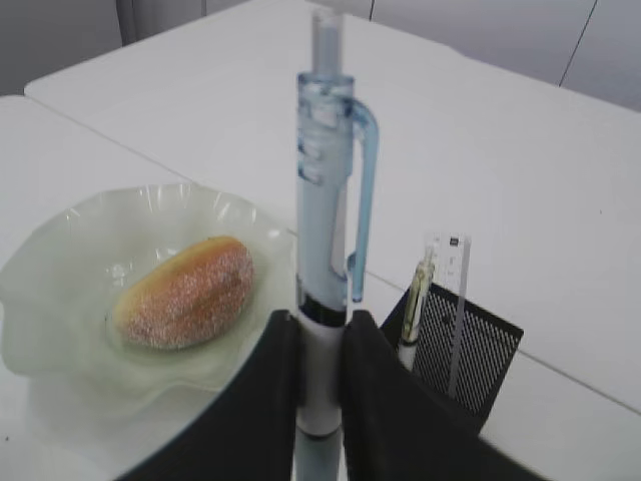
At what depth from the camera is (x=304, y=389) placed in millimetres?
113

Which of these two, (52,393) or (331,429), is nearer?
(331,429)

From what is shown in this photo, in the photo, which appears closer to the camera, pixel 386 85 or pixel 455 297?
pixel 455 297

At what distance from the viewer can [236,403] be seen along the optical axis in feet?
0.258

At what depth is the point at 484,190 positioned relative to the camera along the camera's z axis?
0.589m

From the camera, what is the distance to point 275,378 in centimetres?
8.6

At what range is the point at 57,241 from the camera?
1.350 feet

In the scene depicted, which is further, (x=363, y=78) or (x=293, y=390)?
(x=363, y=78)

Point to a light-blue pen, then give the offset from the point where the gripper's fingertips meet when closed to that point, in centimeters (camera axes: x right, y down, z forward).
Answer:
[329, 215], offset (0.3, -2.7, -1.8)

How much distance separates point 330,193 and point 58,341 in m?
0.345

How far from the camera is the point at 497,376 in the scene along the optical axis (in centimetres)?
29.2

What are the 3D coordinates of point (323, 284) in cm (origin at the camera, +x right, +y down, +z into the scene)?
(0.0, 1.4, 10.8)

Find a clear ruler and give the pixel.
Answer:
(457, 301)

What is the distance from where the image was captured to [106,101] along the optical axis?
0.674m

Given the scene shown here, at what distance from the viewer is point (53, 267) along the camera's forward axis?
1.321ft

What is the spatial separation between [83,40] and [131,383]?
46.44 inches

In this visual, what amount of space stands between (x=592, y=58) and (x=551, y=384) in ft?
2.314

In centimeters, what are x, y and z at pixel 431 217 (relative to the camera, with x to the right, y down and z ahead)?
(12.0, -0.4, 54.2)

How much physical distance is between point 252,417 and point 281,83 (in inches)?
28.66
